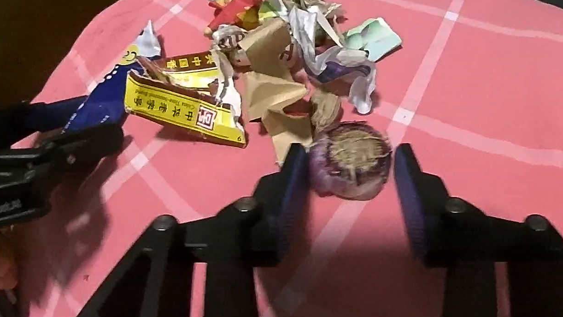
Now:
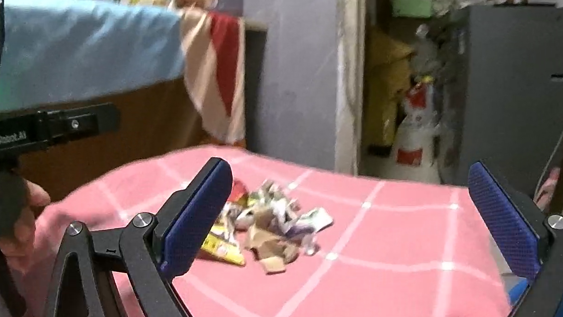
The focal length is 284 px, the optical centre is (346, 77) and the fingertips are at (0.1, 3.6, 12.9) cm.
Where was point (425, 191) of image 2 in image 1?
[531, 6]
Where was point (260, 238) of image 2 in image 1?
[269, 93]
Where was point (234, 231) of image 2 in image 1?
[234, 75]
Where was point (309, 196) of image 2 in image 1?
out of view
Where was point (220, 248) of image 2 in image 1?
[202, 118]
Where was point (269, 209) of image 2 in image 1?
[283, 29]
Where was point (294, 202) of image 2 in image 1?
[335, 10]
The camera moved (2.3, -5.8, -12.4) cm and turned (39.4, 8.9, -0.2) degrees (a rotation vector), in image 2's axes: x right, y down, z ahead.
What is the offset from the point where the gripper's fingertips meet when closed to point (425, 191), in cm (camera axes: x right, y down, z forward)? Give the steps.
Match in image 1: (531, 6)
Lens distortion: too large to triangulate
Estimated depth ≈ 33.5 cm
Right of the camera ≈ 10.2 cm
Down from the camera ≈ 14.8 cm
From the fingertips = (right, down, depth) - fingertips = (10.2, 14.8, 33.5) - (0.1, 3.6, 12.9) = (10.1, 11.2, 20.6) cm
Between the fingers? no
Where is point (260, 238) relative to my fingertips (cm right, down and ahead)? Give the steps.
Match in image 1: (269, 93)
Lens distortion: too large to triangulate
Estimated depth ≈ 21.3 cm
Right of the camera ≈ -7.6 cm
Down from the camera ≈ 14.3 cm
From the fingertips = (right, down, depth) - fingertips = (-7.6, 14.3, 21.3) - (0.1, 3.6, 12.9) = (-7.7, 10.7, 8.4) cm
Between the fingers? no
